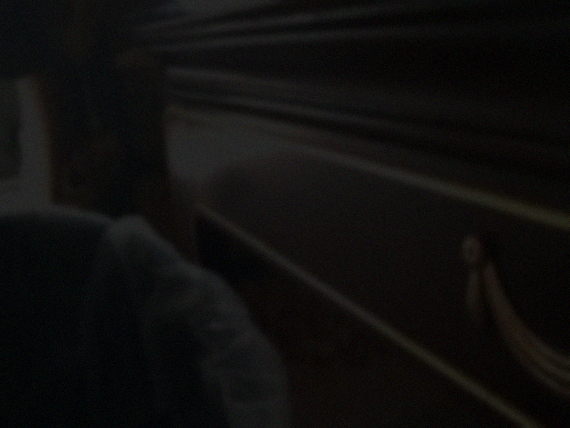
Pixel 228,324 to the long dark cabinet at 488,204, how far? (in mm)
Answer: Straight line: 179 millimeters.
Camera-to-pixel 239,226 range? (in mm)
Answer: Its depth is about 652 millimeters.
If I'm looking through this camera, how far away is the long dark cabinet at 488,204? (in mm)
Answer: Roughly 324 millimeters.
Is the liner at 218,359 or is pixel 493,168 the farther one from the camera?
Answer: It would be pixel 493,168.
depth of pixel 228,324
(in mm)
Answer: 212 millimeters from the camera.
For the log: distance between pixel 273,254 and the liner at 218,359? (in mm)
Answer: Close to 377 millimeters.
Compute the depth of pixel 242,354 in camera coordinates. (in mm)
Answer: Close to 206 millimeters.
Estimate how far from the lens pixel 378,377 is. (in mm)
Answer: Close to 997 millimeters.
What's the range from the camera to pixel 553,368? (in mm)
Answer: 293 millimeters or so.
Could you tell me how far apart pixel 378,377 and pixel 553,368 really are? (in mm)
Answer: Around 723 millimeters.
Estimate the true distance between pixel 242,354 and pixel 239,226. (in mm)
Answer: The distance is about 448 millimeters.
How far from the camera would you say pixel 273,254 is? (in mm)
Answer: I'd say 584 millimeters.
